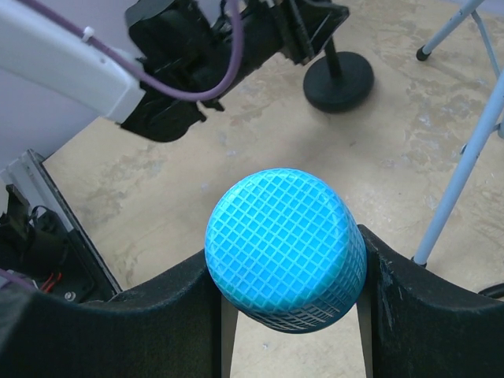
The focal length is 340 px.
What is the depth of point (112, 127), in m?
0.656
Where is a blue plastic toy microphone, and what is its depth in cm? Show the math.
Position in the image: (284, 244)
Edge pixels: (223, 294), (348, 210)
Size in pixels = √((348 - 223)² + (294 - 210)²) = 151 px
Actual size ≈ 3.7 cm
Depth = focal length × actual size / size in pixels = 340 × 3.7 / 151 = 8.3 cm
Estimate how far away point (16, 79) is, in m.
0.598
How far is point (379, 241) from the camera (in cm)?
11.8
